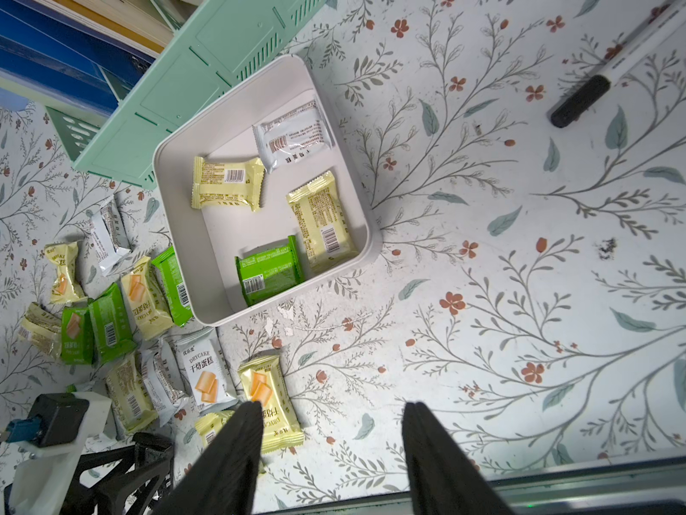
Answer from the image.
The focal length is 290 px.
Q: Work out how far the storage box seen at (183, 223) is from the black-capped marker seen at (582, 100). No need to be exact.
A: 15 inches
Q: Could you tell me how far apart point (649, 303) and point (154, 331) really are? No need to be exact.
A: 19 inches
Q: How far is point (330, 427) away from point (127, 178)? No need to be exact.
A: 14 inches
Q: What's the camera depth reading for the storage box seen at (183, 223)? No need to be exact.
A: 12 inches
